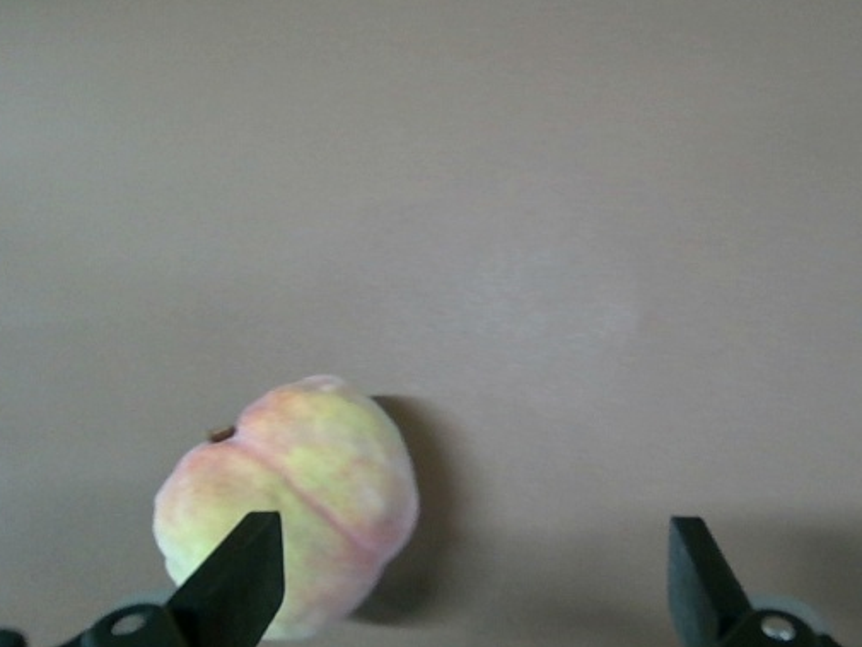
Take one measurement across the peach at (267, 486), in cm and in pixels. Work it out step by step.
Real size ≈ 6.4 cm
Edges: (205, 442), (381, 569)
Size in pixels = √((381 - 205)² + (569 - 442)²) = 217 px
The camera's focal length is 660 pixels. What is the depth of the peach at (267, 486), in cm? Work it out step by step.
Depth = focal length · real size / size in pixels = 660 · 6.4 / 217 = 19.5 cm
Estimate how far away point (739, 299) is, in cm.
22.9
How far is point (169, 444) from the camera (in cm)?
27.3
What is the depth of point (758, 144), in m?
0.237
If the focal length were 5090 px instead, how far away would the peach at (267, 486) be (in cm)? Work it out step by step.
Depth = focal length · real size / size in pixels = 5090 · 6.4 / 217 = 150.1 cm
